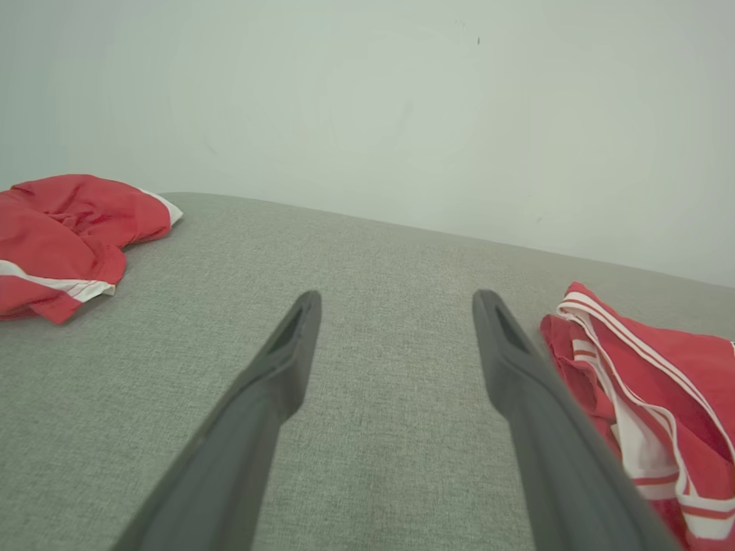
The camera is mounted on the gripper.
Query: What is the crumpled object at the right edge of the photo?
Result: A red garment with white stripes
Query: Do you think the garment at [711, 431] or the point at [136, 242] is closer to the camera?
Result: garment at [711, 431]
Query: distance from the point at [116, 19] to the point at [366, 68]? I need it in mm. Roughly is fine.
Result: 382
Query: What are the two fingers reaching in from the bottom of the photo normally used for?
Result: They are used to grip and pick up objects.
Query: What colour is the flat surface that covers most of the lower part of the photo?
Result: Grey
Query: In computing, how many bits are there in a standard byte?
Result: Eight
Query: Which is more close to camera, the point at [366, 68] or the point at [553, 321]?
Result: point at [553, 321]
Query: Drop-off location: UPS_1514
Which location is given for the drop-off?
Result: The drop-off location is UPS_1514.
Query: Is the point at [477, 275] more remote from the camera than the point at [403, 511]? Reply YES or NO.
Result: YES
